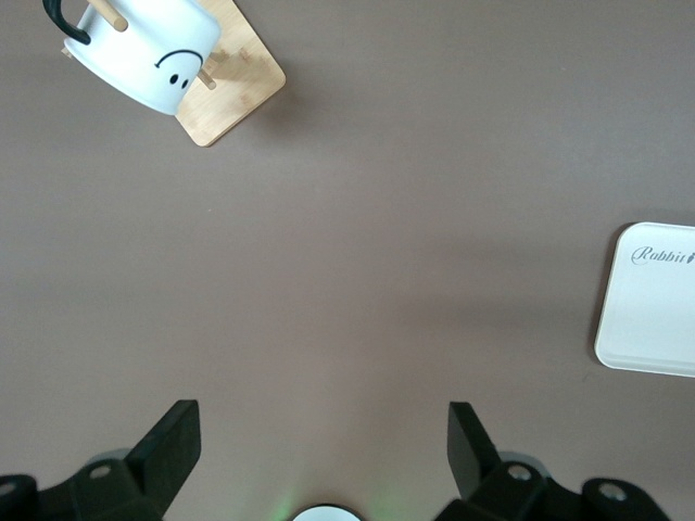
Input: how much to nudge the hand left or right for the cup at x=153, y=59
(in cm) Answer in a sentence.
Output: The side offset from the fingertips to the cup at x=153, y=59 works out to 14.5cm to the left.
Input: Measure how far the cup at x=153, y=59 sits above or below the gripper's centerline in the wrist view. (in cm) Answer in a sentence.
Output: Relative to where the jaws point in the wrist view, the cup at x=153, y=59 is 20.9cm up.
